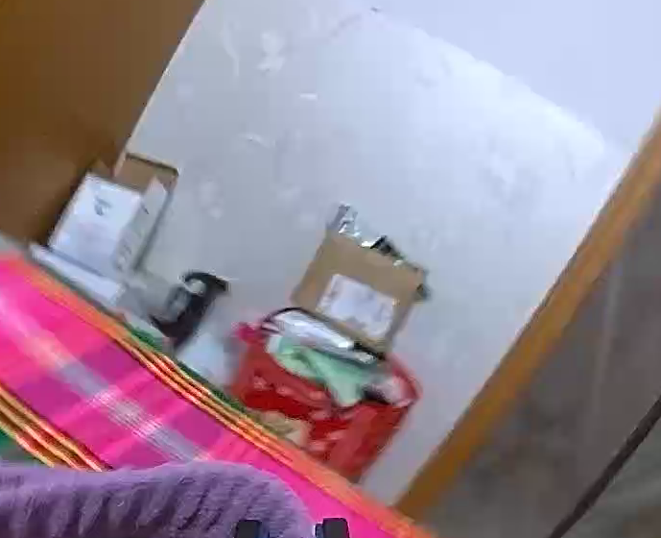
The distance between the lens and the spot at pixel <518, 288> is 1.12 m.
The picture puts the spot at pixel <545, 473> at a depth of 1.39 m.
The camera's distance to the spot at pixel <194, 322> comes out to 1.23 m.
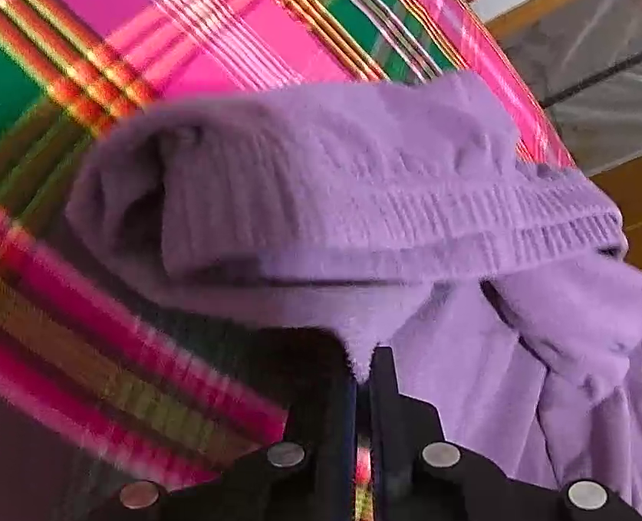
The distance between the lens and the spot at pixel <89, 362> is 0.11 m.
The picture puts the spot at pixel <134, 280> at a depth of 0.12 m.
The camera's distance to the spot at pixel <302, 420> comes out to 0.09 m.
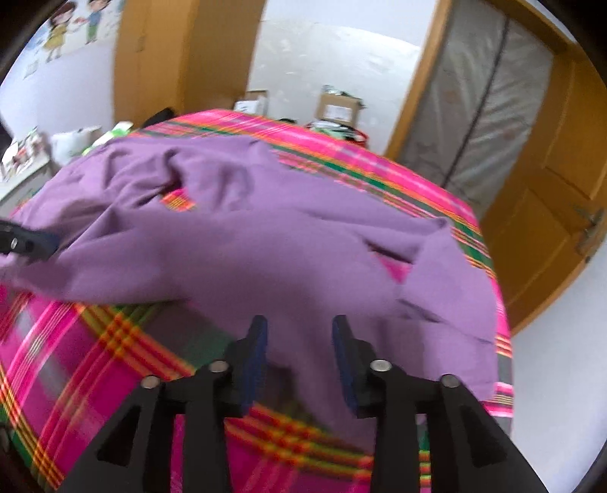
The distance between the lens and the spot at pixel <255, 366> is 0.09 m.
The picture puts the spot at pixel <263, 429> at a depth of 0.11 m.
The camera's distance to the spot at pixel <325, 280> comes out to 0.17 m.
